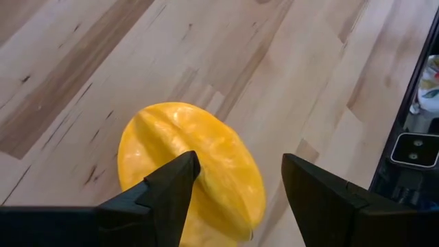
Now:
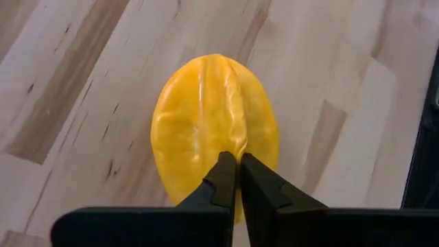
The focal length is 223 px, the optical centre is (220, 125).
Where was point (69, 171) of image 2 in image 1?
[49, 170]
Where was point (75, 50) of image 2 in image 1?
[81, 50]
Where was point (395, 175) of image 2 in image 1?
hidden
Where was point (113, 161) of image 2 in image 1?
[96, 166]
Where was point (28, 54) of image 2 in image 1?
[30, 44]
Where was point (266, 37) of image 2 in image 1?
[262, 72]
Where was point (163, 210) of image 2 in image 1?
on the gripper
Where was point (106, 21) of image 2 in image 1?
[117, 28]
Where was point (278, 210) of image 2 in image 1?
on the gripper
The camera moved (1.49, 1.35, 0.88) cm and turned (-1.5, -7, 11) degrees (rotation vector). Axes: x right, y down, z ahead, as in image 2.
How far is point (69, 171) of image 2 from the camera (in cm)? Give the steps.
Same point in image 1: (49, 170)
Lens distortion: small
With the camera's turn undone = (49, 170) rotated by (1.5, 7, -11) degrees = (99, 187)
Disparity in x = 99 − 69 = 30 px
Pixels from centre = 99 − 220 = -121 px
Depth = (focal length × move right − pixels from centre × move ahead) ÷ disparity = (223 × 1.49 − (-121) × 0.88) ÷ 30 = (332.27 − (-106.48)) ÷ 30 = 438.75 ÷ 30 = 14.6 cm
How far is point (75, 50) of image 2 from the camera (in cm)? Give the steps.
Same point in image 1: (81, 50)
Lens distortion: small
With the camera's turn undone = (81, 50) rotated by (1.5, 7, -11) degrees = (104, 73)
Disparity in x = 104 − 75 = 29 px
Pixels from centre = 104 − 220 = -116 px
Depth = (focal length × move right − pixels from centre × move ahead) ÷ disparity = (223 × 1.49 − (-116) × 0.88) ÷ 29 = (332.27 − (-102.08)) ÷ 29 = 434.35 ÷ 29 = 15.0 cm
